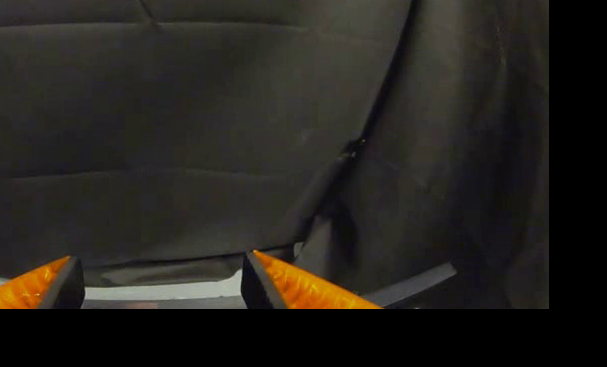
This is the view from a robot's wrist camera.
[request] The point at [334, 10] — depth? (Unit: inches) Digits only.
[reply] 20.5
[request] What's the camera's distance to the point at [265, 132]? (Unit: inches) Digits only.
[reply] 25.4
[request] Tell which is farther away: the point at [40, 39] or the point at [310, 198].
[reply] point at [310, 198]
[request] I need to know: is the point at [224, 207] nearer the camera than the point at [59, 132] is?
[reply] no
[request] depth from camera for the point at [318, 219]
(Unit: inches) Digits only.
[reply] 36.6
